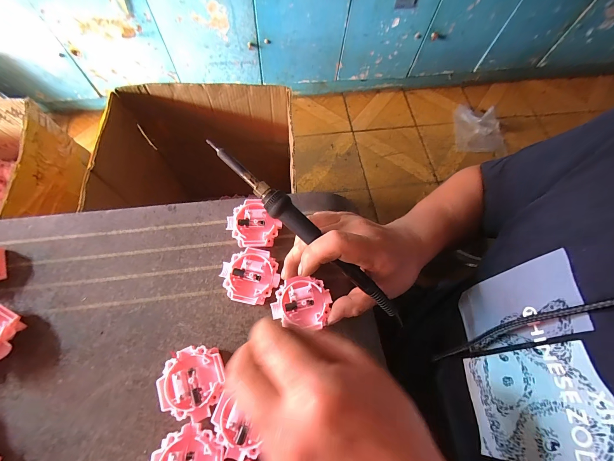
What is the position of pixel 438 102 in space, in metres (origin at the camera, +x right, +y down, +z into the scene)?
(0.647, -0.633, 1.323)

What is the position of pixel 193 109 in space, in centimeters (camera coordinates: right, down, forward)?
(-27.4, -29.3, 64.9)

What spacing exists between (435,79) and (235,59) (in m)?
0.950

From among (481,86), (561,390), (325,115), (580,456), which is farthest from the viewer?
(481,86)

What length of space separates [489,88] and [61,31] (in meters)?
1.828

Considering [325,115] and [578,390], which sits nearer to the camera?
[578,390]

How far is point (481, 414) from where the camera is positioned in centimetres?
24.9

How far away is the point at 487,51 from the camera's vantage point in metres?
1.228

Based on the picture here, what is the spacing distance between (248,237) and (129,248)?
0.408ft

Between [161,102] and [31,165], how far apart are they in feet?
0.933

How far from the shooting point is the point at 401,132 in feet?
4.048

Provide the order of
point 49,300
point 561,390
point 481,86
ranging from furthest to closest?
point 481,86
point 49,300
point 561,390

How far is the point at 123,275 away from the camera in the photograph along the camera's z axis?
0.266m

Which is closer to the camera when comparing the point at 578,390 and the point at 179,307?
the point at 578,390

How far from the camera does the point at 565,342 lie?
186 millimetres

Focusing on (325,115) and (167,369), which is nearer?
(167,369)

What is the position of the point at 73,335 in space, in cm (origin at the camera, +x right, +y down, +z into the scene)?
(-21.3, 9.6, 24.4)

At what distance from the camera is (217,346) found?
24.4cm

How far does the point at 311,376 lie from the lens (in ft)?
0.453

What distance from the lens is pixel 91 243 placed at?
0.277 m

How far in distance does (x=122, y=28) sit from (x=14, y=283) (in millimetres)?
1002

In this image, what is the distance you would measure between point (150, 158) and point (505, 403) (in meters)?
0.902

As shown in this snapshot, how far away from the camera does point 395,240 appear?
0.244 meters
